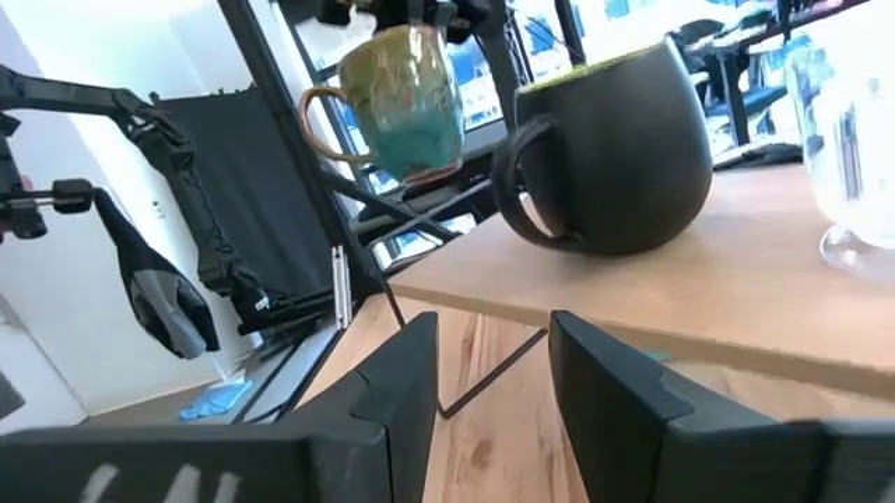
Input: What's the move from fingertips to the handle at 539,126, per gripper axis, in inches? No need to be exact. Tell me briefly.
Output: Travel 1 inch right, 1 inch up and 6 inches forward.
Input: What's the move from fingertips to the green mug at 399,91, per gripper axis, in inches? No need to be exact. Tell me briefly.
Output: Travel 2 inches left, 2 inches up and 11 inches forward.
